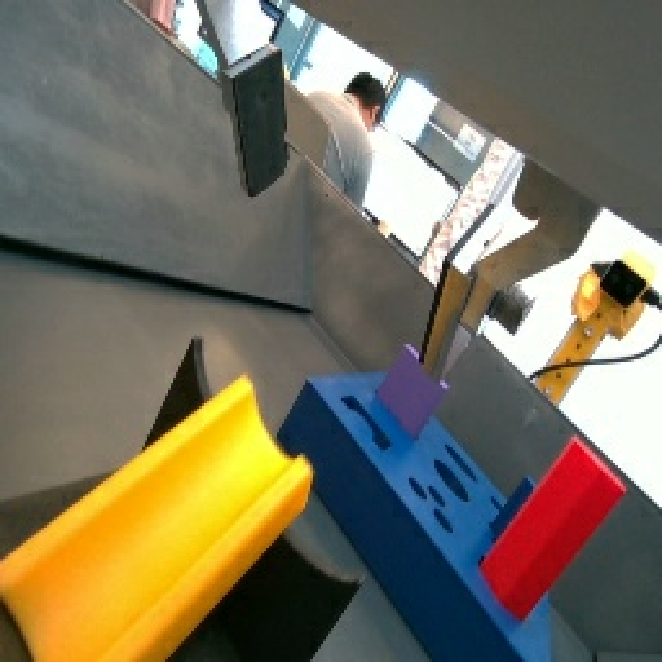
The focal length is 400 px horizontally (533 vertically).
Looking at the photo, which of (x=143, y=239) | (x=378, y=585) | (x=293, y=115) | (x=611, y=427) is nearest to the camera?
(x=378, y=585)

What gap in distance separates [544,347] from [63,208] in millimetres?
1936

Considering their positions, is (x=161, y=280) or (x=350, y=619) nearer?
(x=350, y=619)

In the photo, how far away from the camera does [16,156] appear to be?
289 millimetres

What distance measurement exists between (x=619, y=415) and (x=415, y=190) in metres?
1.462

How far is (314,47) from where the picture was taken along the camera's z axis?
5.078 meters

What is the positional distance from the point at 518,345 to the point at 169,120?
1.807m

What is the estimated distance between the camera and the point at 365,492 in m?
0.311

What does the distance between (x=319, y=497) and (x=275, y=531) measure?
169 millimetres

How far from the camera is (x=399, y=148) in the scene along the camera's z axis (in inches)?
105.55

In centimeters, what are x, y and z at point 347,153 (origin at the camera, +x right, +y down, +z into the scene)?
(10.9, -59.7, 181.1)

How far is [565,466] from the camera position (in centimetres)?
27.9

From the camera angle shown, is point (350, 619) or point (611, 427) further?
point (611, 427)

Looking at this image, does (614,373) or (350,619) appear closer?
(350,619)

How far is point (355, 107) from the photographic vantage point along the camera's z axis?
1.918 m

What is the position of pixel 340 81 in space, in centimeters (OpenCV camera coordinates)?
(20.1, -228.2, 489.9)

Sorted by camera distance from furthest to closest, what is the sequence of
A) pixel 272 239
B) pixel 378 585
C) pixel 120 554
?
pixel 272 239, pixel 378 585, pixel 120 554

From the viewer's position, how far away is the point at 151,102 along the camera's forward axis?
0.409 metres

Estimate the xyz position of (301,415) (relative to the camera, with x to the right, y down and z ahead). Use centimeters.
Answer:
(-1.9, 5.3, 34.1)

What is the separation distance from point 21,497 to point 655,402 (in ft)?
7.571

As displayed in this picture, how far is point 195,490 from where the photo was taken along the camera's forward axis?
163 mm

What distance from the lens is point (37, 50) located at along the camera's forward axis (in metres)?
0.312

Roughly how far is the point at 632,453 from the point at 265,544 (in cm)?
220.8
